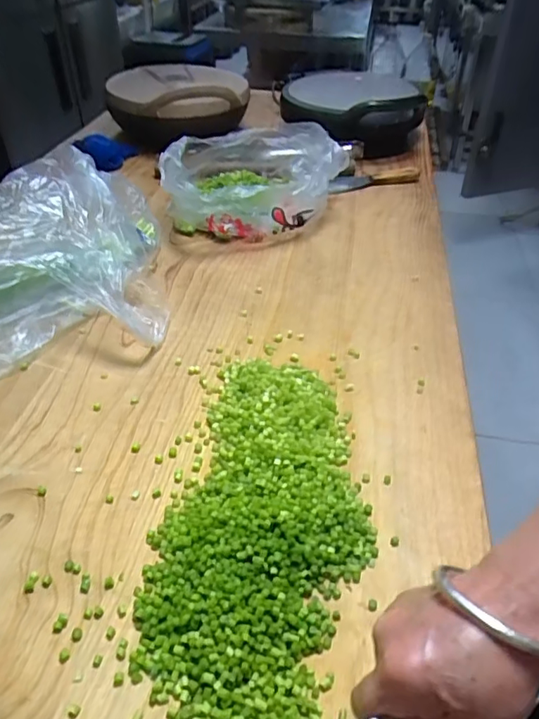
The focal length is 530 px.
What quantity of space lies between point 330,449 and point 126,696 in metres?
0.263

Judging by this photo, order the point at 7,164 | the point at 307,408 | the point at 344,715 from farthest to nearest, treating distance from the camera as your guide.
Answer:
1. the point at 7,164
2. the point at 307,408
3. the point at 344,715

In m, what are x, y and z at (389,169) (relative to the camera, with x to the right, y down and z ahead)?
(0.241, -0.381, 1.068)

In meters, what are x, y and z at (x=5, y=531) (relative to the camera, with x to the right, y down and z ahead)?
(-0.228, 0.148, 0.458)

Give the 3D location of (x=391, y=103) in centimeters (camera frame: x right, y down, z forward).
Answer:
(24.0, -50.3, 104.6)

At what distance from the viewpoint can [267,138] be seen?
3.140 feet

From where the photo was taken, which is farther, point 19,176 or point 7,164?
point 7,164

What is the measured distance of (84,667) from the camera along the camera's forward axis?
37.8 cm

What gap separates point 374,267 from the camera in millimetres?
796

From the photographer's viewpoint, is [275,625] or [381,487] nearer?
[275,625]

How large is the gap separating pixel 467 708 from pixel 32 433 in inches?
17.96

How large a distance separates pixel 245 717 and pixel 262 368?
33.3 centimetres

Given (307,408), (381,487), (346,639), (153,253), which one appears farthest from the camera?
(153,253)

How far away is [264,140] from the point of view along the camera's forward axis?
965 millimetres

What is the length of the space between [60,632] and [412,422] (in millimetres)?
372

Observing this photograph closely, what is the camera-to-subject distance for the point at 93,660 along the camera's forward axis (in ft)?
1.248

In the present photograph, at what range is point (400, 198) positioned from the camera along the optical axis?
1.006 meters

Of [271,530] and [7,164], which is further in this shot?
[7,164]

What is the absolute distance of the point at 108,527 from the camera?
462mm

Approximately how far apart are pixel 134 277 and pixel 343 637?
50.2cm

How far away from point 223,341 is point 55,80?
2079 mm

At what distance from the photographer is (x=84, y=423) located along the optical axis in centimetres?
55.2

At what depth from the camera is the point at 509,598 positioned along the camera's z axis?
9.90 inches
